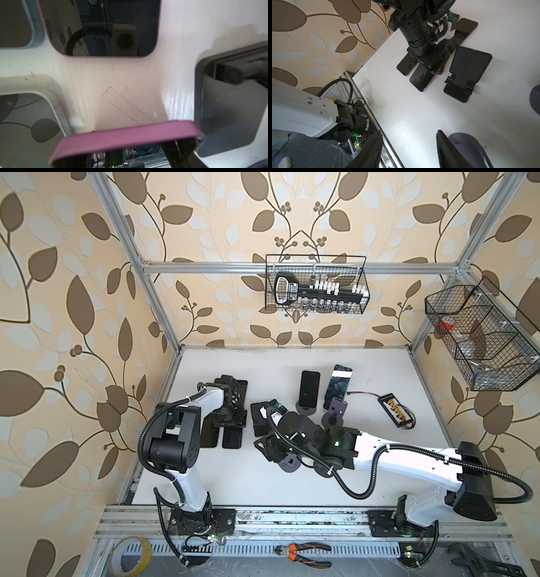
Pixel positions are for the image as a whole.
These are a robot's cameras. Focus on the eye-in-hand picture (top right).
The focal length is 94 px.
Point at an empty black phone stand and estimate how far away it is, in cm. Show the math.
Pixel: (466, 72)
Endpoints: (451, 96), (476, 50)
Span in pixels = √((476 - 451)² + (96 - 50)²) = 52 px
Real span ≈ 13.7 cm
Depth = focal length · real span / span in pixels = 94 · 13.7 / 52 = 24.8 cm
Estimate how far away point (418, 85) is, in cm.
33.7
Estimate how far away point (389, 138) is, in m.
0.309
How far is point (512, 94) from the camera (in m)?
0.242
